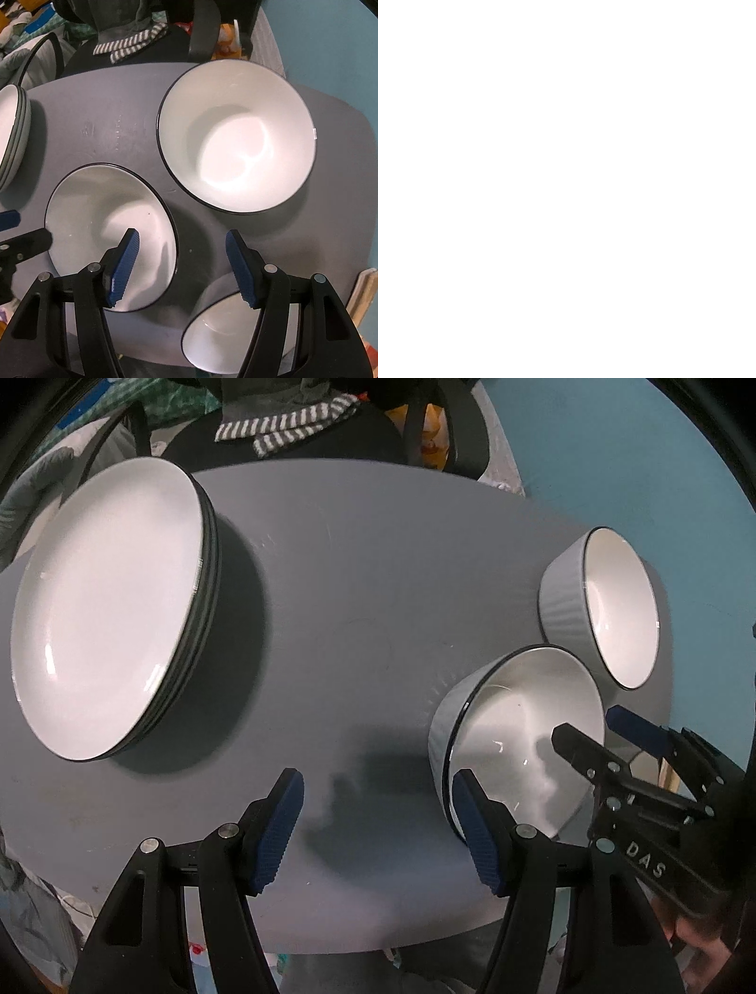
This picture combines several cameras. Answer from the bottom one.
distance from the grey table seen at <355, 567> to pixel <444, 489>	9.1 centimetres.
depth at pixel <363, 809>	16.7 centimetres.
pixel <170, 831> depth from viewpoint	14.4 centimetres.
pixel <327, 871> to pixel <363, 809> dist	5.4 centimetres.
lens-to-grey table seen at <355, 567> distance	15.3 centimetres.
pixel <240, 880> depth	5.8 centimetres.
